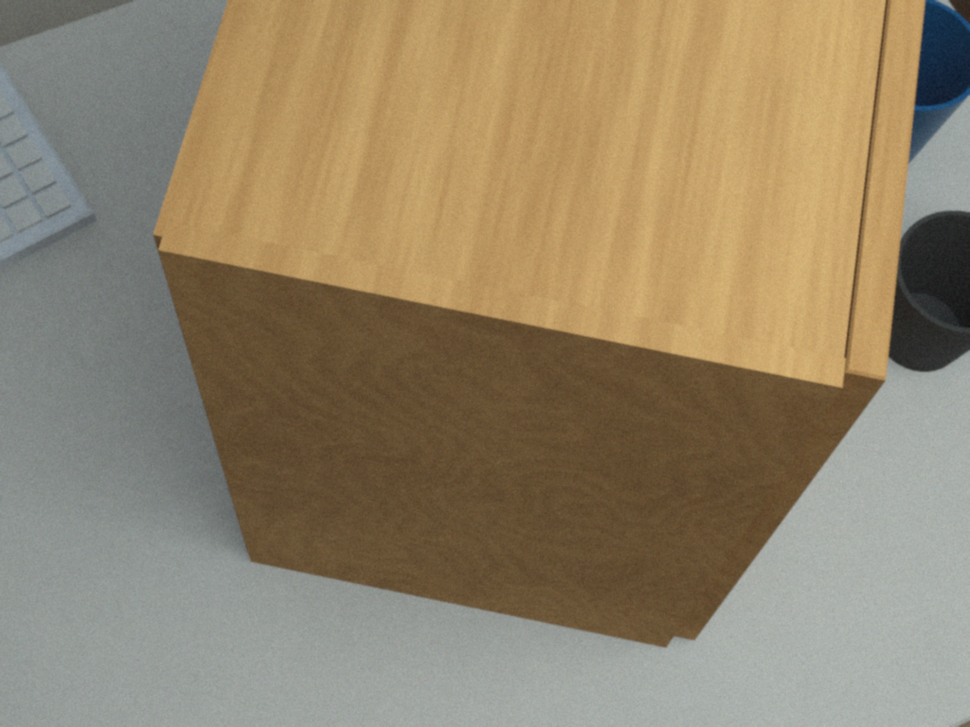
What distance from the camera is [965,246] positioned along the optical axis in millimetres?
926

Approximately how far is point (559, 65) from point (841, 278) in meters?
0.128

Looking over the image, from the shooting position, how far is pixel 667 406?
0.577 metres

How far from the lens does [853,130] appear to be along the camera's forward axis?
1.888 ft

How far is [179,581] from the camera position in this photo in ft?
2.893

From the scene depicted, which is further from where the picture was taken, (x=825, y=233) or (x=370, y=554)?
(x=370, y=554)

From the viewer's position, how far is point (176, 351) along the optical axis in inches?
36.85

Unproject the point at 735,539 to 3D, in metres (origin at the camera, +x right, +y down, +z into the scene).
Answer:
(0.109, 0.077, 0.694)

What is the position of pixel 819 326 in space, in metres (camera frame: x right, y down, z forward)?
(0.114, -0.013, 0.544)

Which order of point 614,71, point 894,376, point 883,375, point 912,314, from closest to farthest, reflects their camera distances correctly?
point 883,375
point 614,71
point 912,314
point 894,376

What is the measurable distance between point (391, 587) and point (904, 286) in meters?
0.330

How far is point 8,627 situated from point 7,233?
234 millimetres

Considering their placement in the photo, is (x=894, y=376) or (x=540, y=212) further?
(x=894, y=376)

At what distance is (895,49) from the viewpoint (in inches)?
23.24

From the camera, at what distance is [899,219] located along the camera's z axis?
1.843 feet

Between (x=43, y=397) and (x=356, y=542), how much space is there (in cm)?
23.0

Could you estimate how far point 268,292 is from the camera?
556 mm
